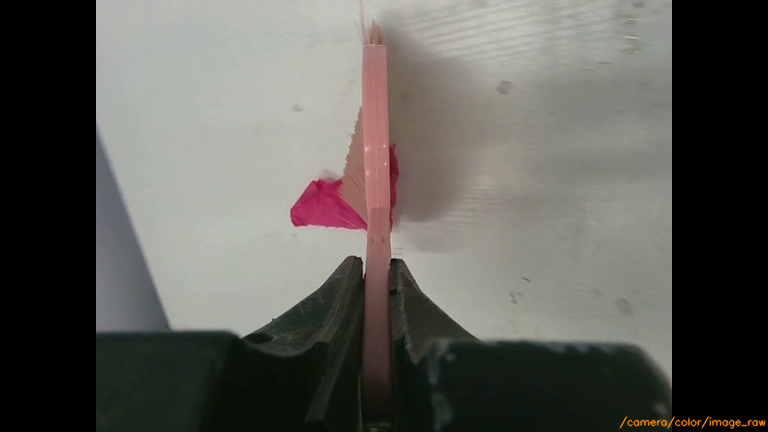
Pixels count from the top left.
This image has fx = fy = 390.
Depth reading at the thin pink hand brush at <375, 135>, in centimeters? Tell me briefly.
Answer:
Somewhere near 15 cm.
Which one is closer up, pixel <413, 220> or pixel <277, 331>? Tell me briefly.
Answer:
Pixel <277, 331> sits closer.
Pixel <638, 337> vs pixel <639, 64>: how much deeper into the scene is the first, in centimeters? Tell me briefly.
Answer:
Around 4 cm deeper.
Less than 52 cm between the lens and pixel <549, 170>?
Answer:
Yes.
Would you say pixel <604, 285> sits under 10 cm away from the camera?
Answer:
No.
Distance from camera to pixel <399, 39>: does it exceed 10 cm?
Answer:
Yes.
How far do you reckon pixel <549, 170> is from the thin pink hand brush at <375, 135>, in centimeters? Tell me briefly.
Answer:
That's roughly 12 cm.
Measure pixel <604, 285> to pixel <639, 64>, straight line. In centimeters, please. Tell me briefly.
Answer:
Somewhere around 12 cm.
